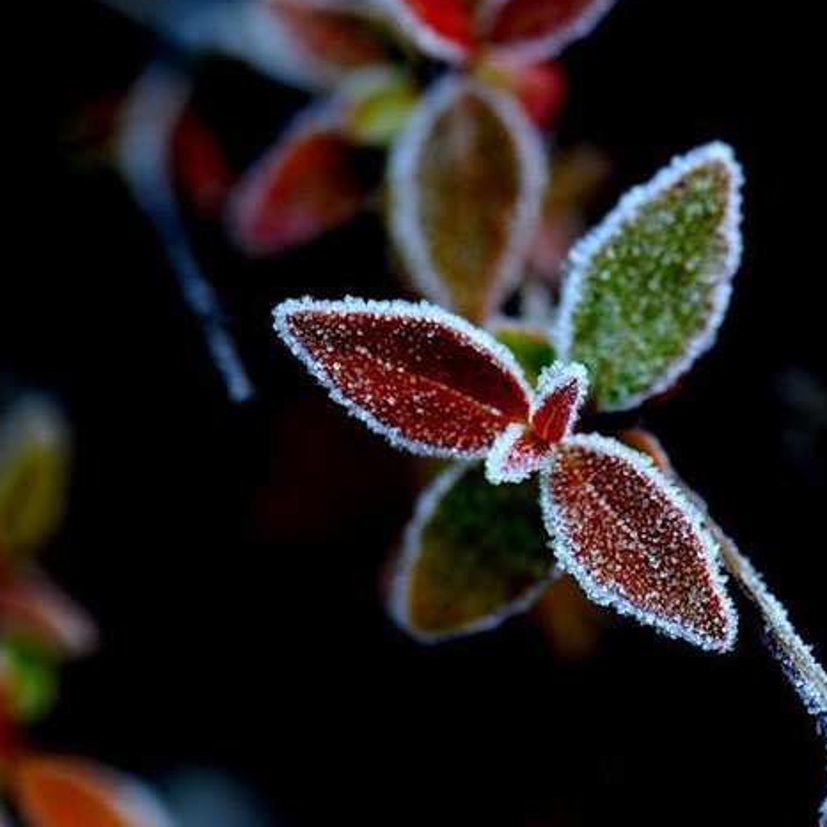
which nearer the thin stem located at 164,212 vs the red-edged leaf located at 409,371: The red-edged leaf.
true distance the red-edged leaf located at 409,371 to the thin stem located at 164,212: 7.3 cm.
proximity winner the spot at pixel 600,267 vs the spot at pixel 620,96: The spot at pixel 600,267.
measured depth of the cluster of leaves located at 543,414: 14.3 cm.
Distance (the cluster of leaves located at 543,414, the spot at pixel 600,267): 1.5 cm.
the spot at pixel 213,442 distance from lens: 23.4 cm.
